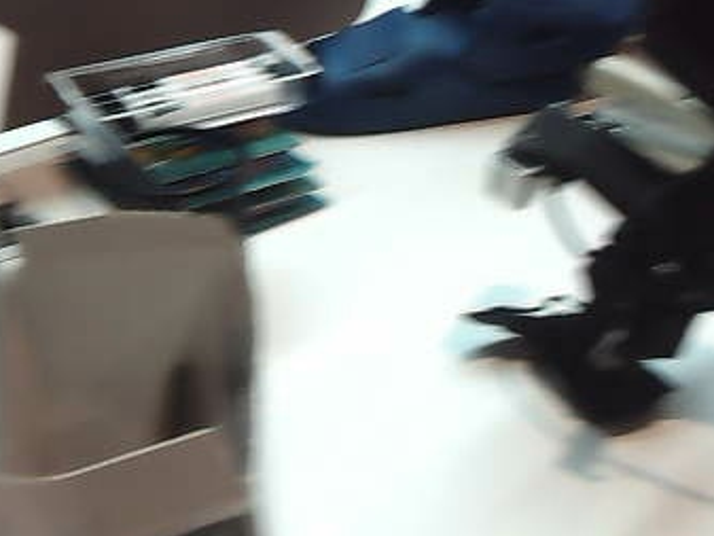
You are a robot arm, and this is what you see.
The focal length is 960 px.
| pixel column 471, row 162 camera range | 751 millimetres |
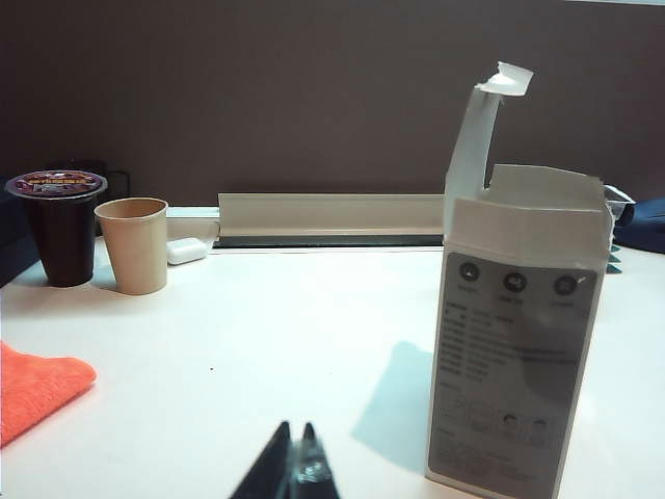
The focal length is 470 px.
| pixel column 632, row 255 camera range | 690 millimetres |
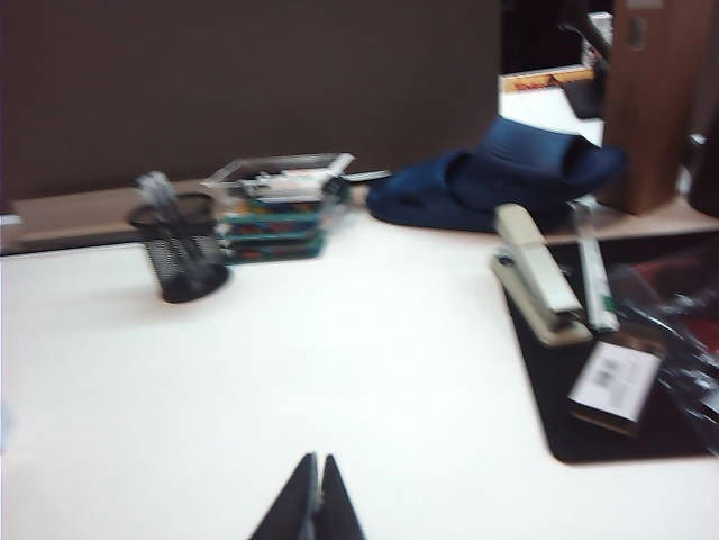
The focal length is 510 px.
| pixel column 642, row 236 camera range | 543 millimetres |
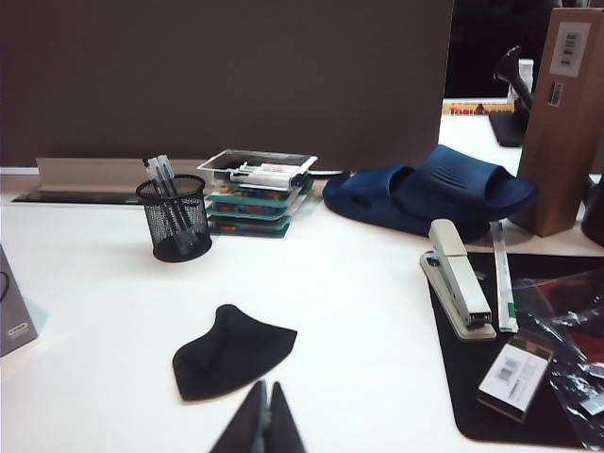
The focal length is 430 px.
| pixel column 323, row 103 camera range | 765 millimetres |
